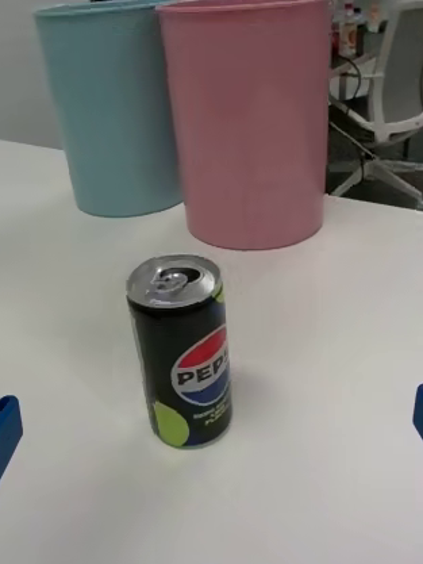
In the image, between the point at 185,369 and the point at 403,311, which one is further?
the point at 403,311

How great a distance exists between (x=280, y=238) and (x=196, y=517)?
30.0 cm

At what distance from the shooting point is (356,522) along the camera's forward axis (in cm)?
26.9

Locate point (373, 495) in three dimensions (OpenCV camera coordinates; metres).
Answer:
(0.085, 0.112, 0.282)

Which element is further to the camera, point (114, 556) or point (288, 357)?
point (288, 357)

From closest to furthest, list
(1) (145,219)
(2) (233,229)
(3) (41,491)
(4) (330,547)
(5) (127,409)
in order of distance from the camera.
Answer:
1. (4) (330,547)
2. (3) (41,491)
3. (5) (127,409)
4. (2) (233,229)
5. (1) (145,219)

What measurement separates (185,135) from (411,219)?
25.4cm

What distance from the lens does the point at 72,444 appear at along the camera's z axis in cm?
32.7

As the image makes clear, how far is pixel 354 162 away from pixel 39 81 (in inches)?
65.86

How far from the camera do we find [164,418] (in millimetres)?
308

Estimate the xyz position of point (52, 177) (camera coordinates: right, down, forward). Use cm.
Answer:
(-22.6, -14.9, 75.0)

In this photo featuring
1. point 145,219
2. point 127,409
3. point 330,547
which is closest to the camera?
point 330,547

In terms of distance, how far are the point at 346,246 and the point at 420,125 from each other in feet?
7.208

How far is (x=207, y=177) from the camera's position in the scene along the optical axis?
19.66 inches

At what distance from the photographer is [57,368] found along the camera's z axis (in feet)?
1.277

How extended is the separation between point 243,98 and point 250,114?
0.050ft

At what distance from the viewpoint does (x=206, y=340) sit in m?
0.281

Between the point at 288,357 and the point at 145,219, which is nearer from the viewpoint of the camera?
the point at 288,357

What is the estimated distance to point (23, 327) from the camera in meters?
0.437

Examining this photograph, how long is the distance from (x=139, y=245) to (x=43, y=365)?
19.1 cm

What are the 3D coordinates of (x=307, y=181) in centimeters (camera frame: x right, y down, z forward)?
(9.2, -9.6, 50.3)

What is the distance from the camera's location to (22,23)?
170.9 cm

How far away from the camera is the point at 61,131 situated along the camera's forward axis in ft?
1.968
